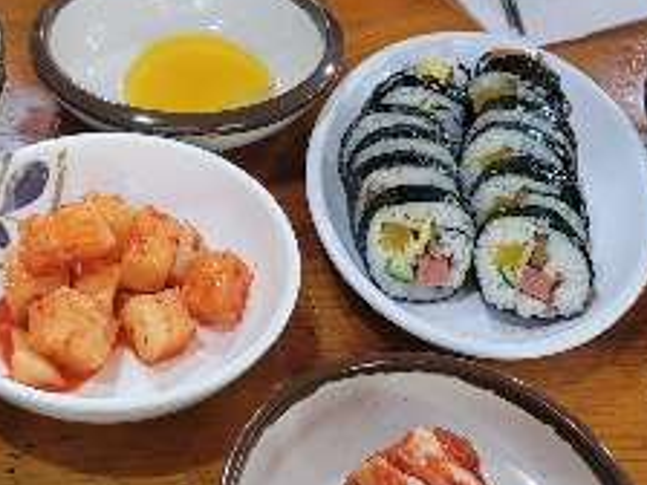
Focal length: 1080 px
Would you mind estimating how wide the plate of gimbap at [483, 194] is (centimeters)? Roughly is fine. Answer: 15
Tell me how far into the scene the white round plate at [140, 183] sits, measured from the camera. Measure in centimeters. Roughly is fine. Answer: 43
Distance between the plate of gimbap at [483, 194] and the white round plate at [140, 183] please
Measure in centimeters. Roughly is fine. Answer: 14
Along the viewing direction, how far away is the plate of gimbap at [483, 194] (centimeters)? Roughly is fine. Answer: 43
